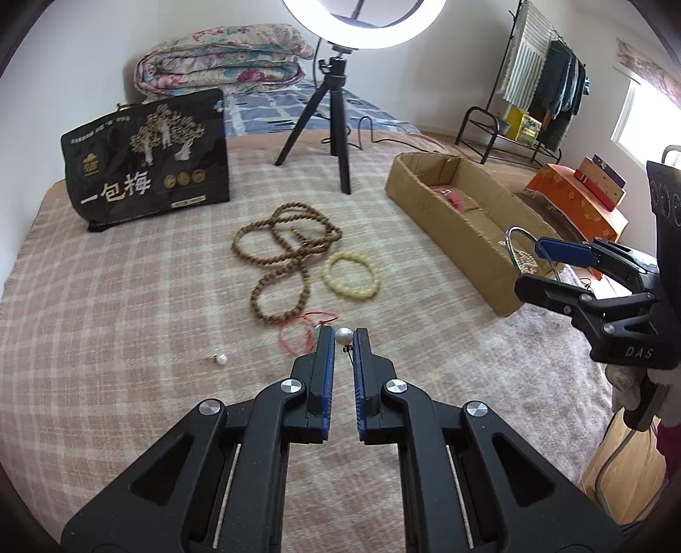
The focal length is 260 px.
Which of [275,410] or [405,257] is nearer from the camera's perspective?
[275,410]

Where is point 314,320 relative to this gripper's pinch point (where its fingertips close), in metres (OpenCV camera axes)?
(-0.022, 0.010, 0.090)

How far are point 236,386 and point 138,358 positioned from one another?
0.093 m

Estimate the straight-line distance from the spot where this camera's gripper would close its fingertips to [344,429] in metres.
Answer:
0.088

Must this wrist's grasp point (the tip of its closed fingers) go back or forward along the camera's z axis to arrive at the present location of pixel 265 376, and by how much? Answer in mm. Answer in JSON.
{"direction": "forward", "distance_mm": 51}

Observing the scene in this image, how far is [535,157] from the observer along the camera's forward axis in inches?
91.44

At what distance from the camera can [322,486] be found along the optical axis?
13.3 centimetres

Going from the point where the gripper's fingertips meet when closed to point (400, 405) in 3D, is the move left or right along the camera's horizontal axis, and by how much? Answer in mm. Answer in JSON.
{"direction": "right", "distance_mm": 18}

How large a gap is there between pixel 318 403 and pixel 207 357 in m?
0.149

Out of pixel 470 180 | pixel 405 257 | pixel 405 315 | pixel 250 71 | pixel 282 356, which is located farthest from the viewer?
pixel 250 71

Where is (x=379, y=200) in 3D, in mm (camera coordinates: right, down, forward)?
(55, -98, 368)

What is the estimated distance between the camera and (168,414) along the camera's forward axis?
14.2cm

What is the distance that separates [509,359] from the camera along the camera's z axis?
8.59 inches

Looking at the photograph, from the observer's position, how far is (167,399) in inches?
5.86

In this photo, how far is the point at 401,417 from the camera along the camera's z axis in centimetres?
6.8

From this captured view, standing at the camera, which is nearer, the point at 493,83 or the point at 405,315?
the point at 405,315

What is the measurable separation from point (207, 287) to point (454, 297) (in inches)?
9.92

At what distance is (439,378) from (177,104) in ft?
1.257

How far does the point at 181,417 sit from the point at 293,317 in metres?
0.126

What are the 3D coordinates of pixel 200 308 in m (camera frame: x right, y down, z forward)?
(-0.126, 0.036, 0.208)

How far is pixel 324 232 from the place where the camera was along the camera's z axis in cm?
30.3

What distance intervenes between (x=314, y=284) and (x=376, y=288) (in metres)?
0.059

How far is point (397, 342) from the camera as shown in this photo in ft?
0.720

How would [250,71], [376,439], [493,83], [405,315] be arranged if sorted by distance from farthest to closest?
[493,83]
[250,71]
[405,315]
[376,439]

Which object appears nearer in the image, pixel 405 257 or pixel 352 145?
pixel 405 257

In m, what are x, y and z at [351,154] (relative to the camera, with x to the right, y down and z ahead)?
(0.020, -0.218, 0.469)

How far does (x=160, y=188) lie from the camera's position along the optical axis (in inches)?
10.17
